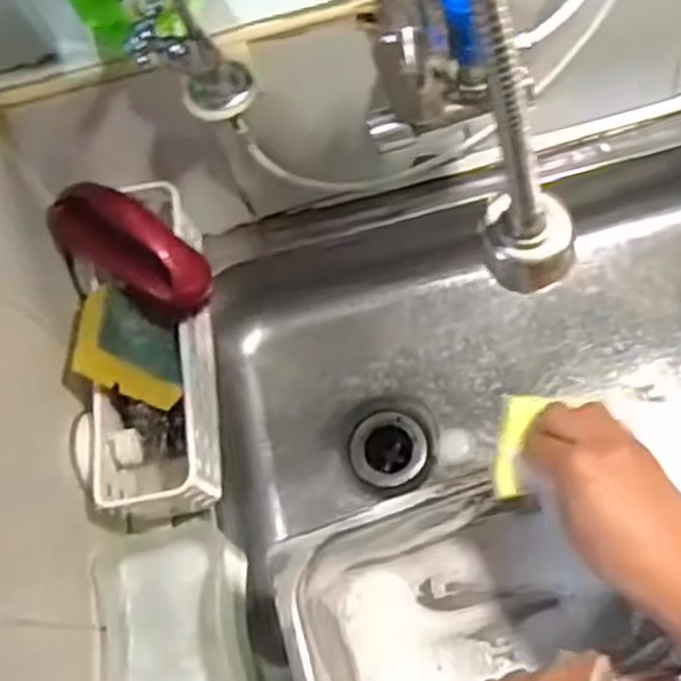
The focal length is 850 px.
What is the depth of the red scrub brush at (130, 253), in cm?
62.4
